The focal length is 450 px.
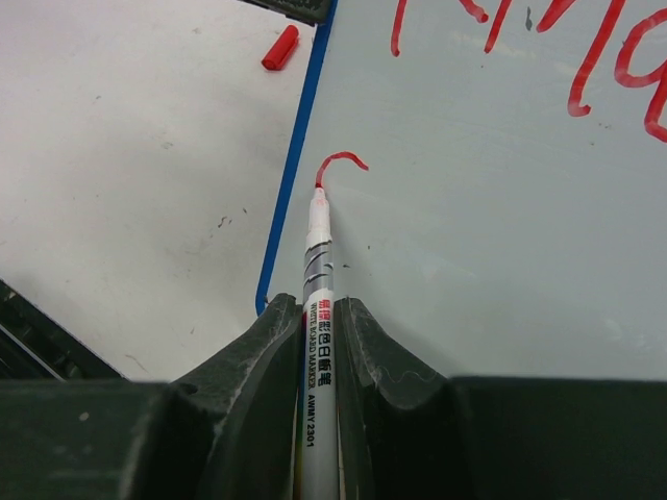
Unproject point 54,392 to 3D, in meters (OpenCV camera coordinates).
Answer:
(-0.020, 0.010, 0.031)

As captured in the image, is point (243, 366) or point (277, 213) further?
point (277, 213)

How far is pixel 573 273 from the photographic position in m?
0.147

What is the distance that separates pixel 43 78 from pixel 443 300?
0.385 m

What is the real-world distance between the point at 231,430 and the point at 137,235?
281 mm

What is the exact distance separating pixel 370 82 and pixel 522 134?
0.187ft

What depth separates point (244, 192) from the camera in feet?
0.987

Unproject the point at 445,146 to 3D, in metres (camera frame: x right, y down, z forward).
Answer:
(0.039, -0.036, 0.157)

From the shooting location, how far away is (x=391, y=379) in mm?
78

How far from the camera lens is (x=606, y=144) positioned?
0.132 m

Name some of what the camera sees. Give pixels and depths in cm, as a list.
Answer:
- marker (316, 240): 16.2 cm
- red word (658, 102): 12.3 cm

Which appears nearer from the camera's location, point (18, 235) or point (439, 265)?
point (439, 265)

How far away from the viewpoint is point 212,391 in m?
0.070

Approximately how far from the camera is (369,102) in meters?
0.168

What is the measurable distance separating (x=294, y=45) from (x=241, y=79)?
0.167 ft

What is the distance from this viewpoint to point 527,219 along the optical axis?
150 mm

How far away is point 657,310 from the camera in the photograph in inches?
5.40
